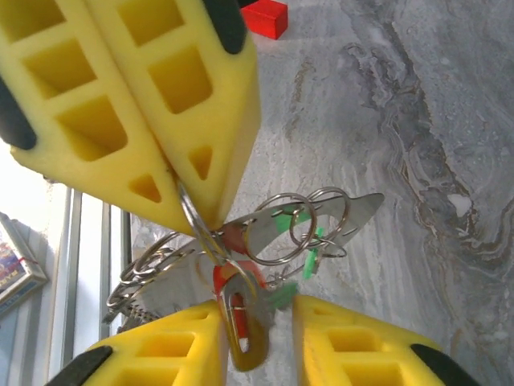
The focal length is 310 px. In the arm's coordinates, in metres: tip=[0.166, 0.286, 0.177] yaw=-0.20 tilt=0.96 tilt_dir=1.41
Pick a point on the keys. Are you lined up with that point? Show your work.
Keys: at (239, 321)
Where the gripper would land if lowered vertically: (261, 312)
Error right in the image ≈ -0.005 m
Error up in the image ≈ -0.003 m
Image right, in the arm's axes = (cos(yaw), sin(yaw)) = (cos(-0.20), sin(-0.20)) = (0.980, -0.199)
Image up, in the arm's axes = (-sin(yaw), cos(yaw)) = (0.199, 0.980)
Move = error right * image right + error up * image up = -0.005 * (0.980, -0.199) + (-0.003) * (0.199, 0.980) = (-0.005, -0.002) m
New position = tip + move = (0.166, 0.286) + (-0.005, -0.002) = (0.161, 0.284) m
Length of the move = sqrt((-0.005)^2 + (-0.002)^2) = 0.005 m
Lined up (within 0.02 m)? 0.005 < 0.02, so yes
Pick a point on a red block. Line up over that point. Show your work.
Red block: at (265, 16)
Where the gripper would land if lowered vertically: (261, 312)
Error right in the image ≈ 0.004 m
Error up in the image ≈ 0.349 m
Image right, in the arm's axes = (cos(yaw), sin(yaw)) = (cos(-0.20), sin(-0.20)) = (0.980, -0.199)
Image up, in the arm's axes = (-sin(yaw), cos(yaw)) = (0.199, 0.980)
Move = error right * image right + error up * image up = 0.004 * (0.980, -0.199) + 0.349 * (0.199, 0.980) = (0.073, 0.341) m
New position = tip + move = (0.166, 0.286) + (0.073, 0.341) = (0.239, 0.627) m
Length of the move = sqrt(0.073^2 + 0.341^2) = 0.349 m
Lined up before the move (within 0.02 m)? 0.349 >= 0.02, so no
